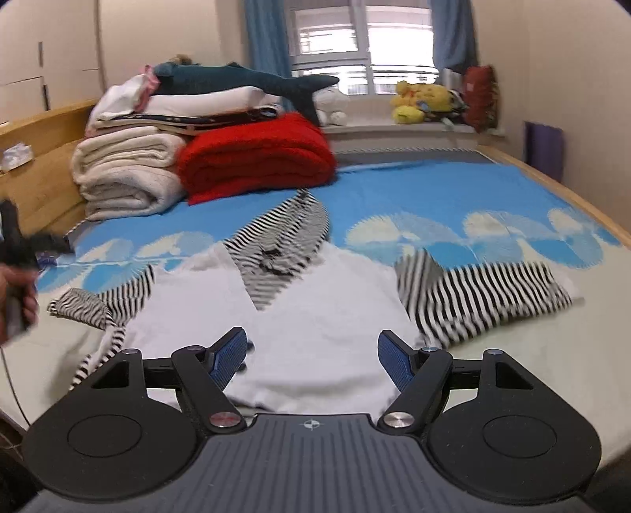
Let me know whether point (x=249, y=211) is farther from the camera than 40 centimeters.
yes
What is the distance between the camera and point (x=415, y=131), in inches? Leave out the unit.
51.7
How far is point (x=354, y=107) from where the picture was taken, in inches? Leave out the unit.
61.5
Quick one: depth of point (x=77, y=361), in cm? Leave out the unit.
43.4
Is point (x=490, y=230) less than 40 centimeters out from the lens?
no
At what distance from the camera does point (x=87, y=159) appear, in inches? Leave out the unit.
39.2
